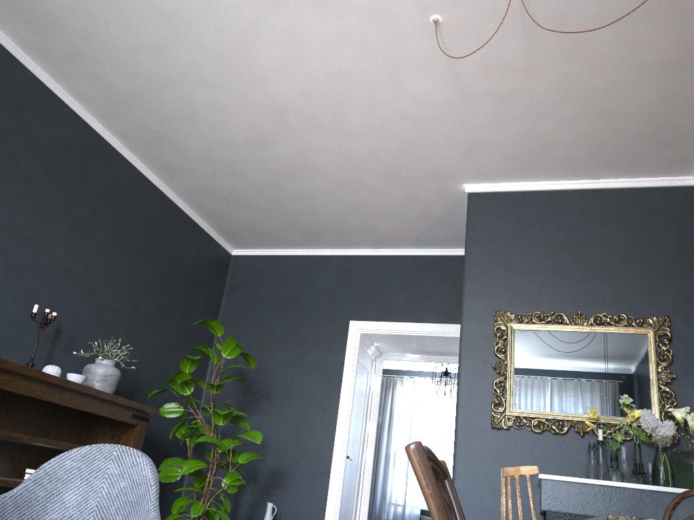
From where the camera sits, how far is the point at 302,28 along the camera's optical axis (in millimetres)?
3167

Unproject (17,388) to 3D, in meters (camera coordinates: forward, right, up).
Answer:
(3.12, -1.71, -0.62)

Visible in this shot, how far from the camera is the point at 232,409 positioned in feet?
15.7

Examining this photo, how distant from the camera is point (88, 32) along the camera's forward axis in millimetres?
3395

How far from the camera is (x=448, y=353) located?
5983mm

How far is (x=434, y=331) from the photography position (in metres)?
5.24

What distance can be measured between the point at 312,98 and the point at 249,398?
117 inches

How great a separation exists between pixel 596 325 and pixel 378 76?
6.76ft

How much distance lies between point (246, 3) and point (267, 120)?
0.99 meters

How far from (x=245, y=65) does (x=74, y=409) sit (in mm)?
2514

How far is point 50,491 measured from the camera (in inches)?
83.0

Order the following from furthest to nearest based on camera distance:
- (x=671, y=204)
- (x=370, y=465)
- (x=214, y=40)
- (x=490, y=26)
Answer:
(x=370, y=465)
(x=671, y=204)
(x=214, y=40)
(x=490, y=26)

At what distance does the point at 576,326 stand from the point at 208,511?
111 inches

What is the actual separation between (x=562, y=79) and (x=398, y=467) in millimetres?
7305

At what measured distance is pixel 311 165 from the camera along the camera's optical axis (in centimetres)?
445

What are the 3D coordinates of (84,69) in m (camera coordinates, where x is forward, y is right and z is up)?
(3.71, -1.62, 1.24)

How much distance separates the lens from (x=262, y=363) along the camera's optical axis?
5.61 metres

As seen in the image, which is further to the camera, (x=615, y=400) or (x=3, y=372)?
(x=615, y=400)

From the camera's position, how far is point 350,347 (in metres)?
5.40

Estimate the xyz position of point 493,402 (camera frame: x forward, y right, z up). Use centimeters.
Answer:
(377, 92, -83)

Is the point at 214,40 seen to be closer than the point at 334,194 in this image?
Yes

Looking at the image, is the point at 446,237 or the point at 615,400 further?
the point at 446,237

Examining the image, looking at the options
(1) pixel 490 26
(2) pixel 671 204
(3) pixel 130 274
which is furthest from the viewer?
(3) pixel 130 274
